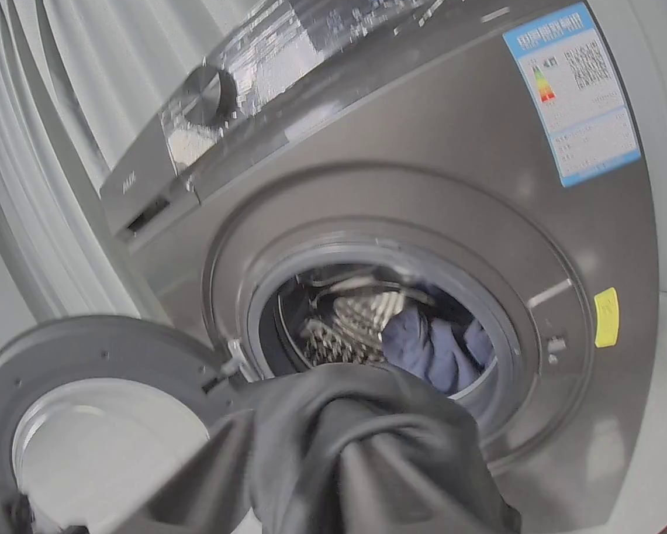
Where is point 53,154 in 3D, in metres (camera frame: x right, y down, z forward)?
(-1.233, -0.504, 0.950)

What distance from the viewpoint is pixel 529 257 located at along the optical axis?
22.3 centimetres

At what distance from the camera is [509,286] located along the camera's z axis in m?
0.243

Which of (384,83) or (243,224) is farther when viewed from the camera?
(243,224)

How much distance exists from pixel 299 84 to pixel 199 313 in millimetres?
333

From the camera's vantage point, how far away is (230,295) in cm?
37.3

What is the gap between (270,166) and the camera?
0.843ft

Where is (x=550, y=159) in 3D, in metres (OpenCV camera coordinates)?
(0.152, -0.071, 0.182)

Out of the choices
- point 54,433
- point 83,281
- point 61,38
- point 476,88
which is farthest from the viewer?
point 83,281

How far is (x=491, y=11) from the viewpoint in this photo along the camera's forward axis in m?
0.149

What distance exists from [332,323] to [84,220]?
114.5 centimetres

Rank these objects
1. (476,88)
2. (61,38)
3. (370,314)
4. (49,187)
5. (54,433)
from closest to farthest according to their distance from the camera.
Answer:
(476,88)
(54,433)
(370,314)
(61,38)
(49,187)

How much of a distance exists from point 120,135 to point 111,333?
3.318ft

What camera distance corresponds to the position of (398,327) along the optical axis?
53.8 cm

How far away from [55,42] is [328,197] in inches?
66.53

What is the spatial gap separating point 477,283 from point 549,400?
16.0cm

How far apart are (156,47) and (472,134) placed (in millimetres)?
1104

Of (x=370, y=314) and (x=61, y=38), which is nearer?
(x=370, y=314)

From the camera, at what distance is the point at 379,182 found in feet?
0.787

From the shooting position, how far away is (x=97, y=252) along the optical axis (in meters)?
1.075

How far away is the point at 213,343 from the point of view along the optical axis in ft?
1.379

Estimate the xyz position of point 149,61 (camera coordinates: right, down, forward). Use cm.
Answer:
(-61.2, -71.6, 79.2)

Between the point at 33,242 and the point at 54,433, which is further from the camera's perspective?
the point at 33,242
